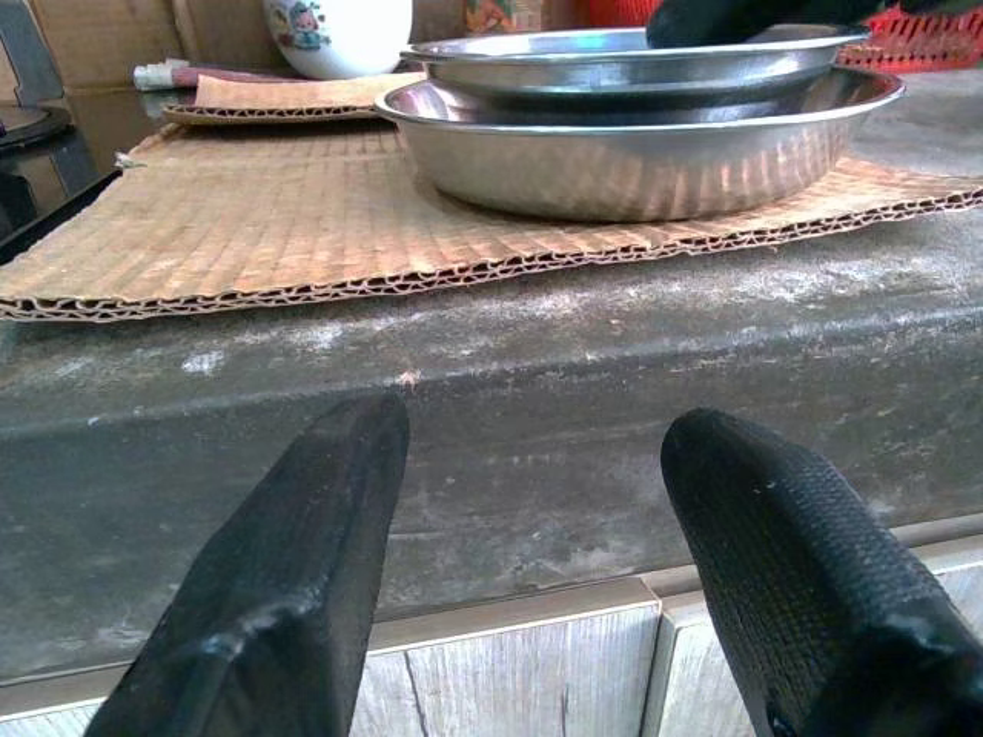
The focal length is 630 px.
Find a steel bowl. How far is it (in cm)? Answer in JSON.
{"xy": [599, 169], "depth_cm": 16.2}
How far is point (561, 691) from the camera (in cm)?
19.9
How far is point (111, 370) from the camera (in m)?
0.13
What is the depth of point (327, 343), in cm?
13.8
